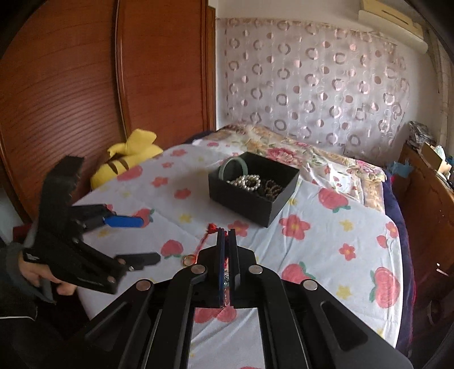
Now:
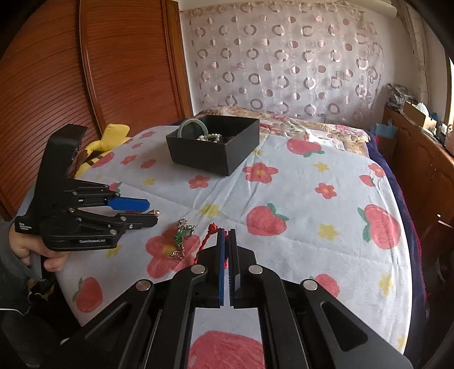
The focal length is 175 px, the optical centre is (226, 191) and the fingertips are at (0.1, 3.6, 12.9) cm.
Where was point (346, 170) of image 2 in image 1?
[366, 230]
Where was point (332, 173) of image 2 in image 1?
[354, 232]
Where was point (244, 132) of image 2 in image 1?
[287, 187]
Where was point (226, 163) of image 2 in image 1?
[269, 218]
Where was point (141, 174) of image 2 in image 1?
[175, 206]
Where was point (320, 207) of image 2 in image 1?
[341, 268]
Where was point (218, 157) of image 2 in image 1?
[261, 210]
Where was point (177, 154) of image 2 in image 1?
[217, 194]
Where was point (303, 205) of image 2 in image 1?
[328, 265]
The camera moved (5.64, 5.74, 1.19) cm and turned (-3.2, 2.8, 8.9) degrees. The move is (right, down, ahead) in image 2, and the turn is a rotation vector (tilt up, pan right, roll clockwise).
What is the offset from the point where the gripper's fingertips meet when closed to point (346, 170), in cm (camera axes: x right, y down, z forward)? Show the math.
Same point in image 1: (366, 230)
Lens distortion: too large to triangulate
Depth ≈ 26.3 cm
Right of the camera ≈ 21.8 cm
Down from the camera ≈ -3.8 cm
From the fingertips = (right, down, depth) - fingertips = (21.8, -3.8, 26.3) - (0.1, 3.6, 12.9) = (21.7, -7.4, 13.4) cm
Between the fingers? no
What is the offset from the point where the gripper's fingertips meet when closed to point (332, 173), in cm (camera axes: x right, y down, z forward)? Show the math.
Same point in image 1: (354, 232)
Lens distortion: too large to triangulate
Depth ≈ 26.1 cm
Right of the camera ≈ 18.2 cm
Down from the camera ≈ -3.1 cm
From the fingertips = (right, down, depth) - fingertips = (18.2, -3.1, 26.1) - (0.1, 3.6, 12.9) = (18.1, -6.7, 13.2) cm
Between the fingers? no
